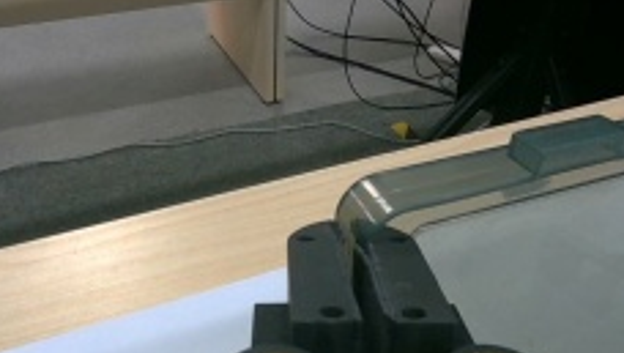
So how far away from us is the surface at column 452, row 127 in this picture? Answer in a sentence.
The surface at column 452, row 127 sits 145 cm from the camera.
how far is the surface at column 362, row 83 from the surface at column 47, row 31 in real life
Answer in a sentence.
The Euclidean distance from the surface at column 47, row 31 to the surface at column 362, row 83 measures 113 cm.
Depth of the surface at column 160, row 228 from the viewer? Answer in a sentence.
From the look of it, the surface at column 160, row 228 is 37 cm from the camera.
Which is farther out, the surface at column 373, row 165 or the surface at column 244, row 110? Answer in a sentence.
For the surface at column 373, row 165 versus the surface at column 244, row 110, the deeper object is the surface at column 244, row 110.
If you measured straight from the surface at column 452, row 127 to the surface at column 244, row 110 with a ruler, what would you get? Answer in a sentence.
Between the surface at column 452, row 127 and the surface at column 244, row 110, the distance is 62 cm.
